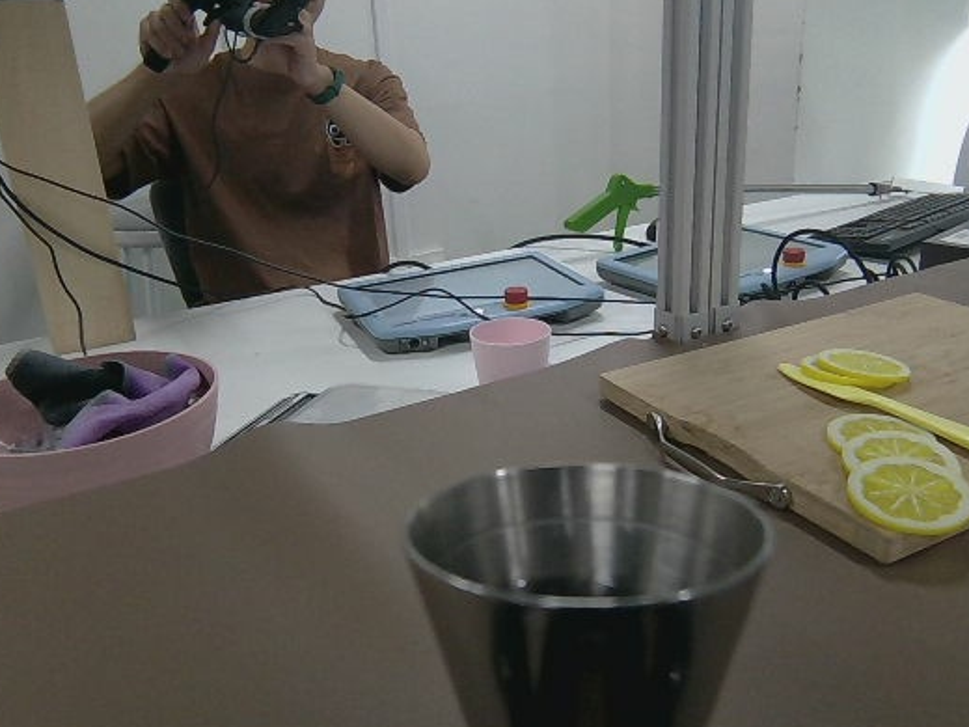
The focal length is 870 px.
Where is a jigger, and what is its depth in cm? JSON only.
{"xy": [535, 599], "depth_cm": 9.2}
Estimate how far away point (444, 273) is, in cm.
119.0
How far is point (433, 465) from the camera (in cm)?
52.0
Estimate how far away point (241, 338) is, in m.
1.06
